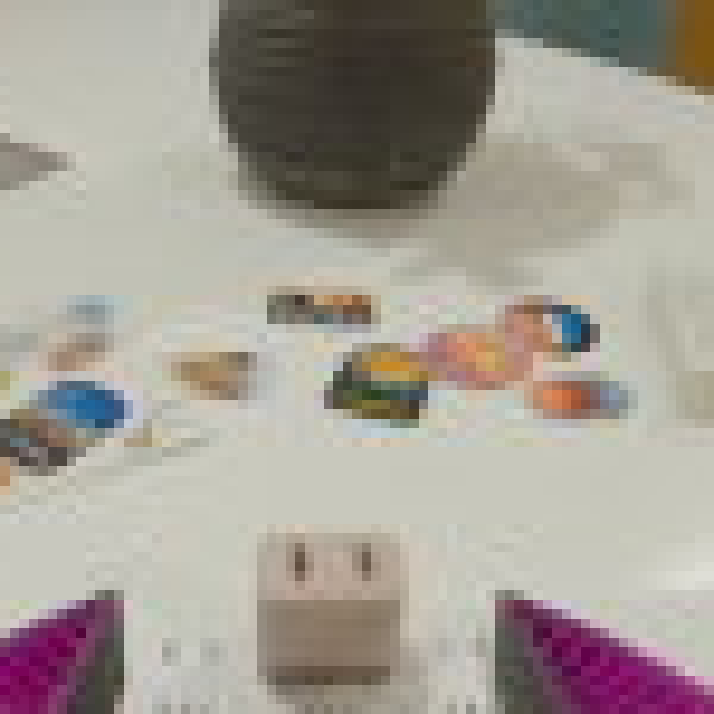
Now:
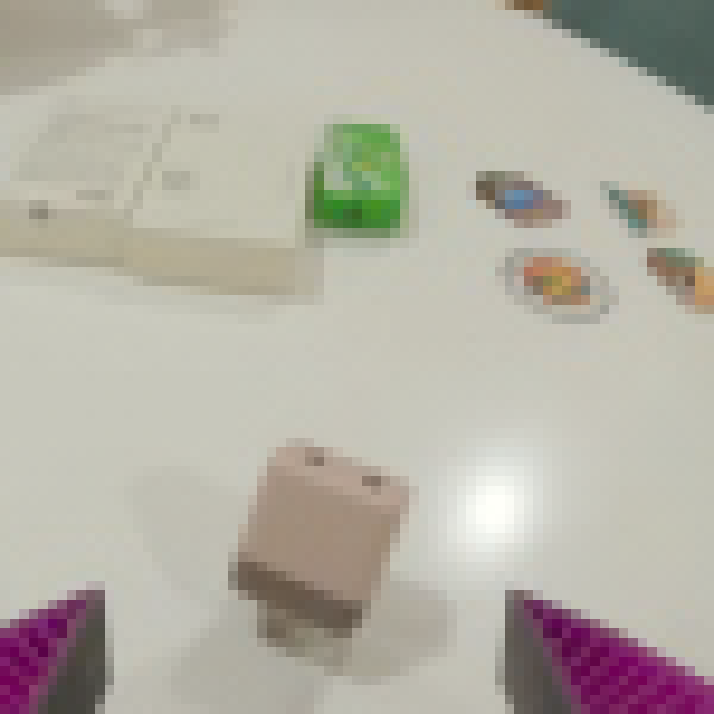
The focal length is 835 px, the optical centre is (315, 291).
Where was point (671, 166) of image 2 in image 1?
out of view
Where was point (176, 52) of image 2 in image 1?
[665, 209]
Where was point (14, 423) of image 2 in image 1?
out of view
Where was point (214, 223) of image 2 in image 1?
out of view
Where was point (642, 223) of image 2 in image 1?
out of view
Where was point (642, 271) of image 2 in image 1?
out of view
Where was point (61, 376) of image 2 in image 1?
out of view
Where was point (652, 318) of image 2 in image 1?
out of view
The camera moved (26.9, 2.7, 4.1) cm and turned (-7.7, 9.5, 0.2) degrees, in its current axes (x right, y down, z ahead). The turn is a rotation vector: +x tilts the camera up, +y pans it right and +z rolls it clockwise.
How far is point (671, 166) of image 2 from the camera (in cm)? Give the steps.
Same point in image 1: out of view, so can't triangulate
Depth by eye ≈ 53.0 cm
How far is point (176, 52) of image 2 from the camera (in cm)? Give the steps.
Same point in image 1: (665, 209)
Lens distortion: too large to triangulate
Depth by eye ≈ 58.4 cm
